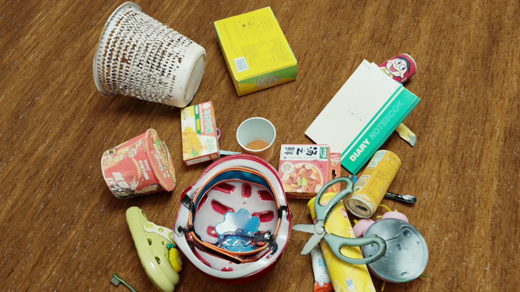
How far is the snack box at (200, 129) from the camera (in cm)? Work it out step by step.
Opposite edges: (199, 103), (202, 162)
True span parallel to the image plane ~ 13.4 cm
Span in the image = sqrt((202 - 199)**2 + (162 - 103)**2) = 59 px
Focal length ~ 370 px
Distance = focal length * true span / span in the image = 370 * 13.4 / 59 = 84.0 cm
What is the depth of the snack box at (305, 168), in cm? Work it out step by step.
Opposite edges: (278, 171), (340, 171)
True span parallel to the image plane ~ 13.1 cm
Span in the image = 340 - 278 = 62 px
Distance = focal length * true span / span in the image = 370 * 13.1 / 62 = 78.2 cm
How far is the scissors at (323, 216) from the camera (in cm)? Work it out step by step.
Opposite edges: (327, 182), (368, 263)
True span parallel to the image plane ~ 16.2 cm
Span in the image = sqrt((368 - 327)**2 + (263 - 182)**2) = 91 px
Distance = focal length * true span / span in the image = 370 * 16.2 / 91 = 65.9 cm
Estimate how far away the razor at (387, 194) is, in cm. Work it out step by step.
Opposite edges: (350, 177), (416, 200)
True span parallel to the image plane ~ 14.8 cm
Span in the image = sqrt((416 - 350)**2 + (200 - 177)**2) = 70 px
Distance = focal length * true span / span in the image = 370 * 14.8 / 70 = 78.2 cm
